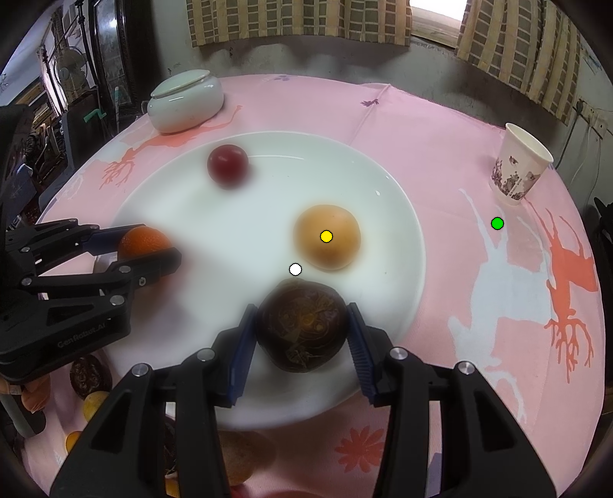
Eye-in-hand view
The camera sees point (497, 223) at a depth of 183 millimeters.
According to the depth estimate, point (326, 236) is 144 millimeters from the camera.
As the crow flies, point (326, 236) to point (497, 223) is 192 millimeters.
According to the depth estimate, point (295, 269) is 164 millimeters from the camera.
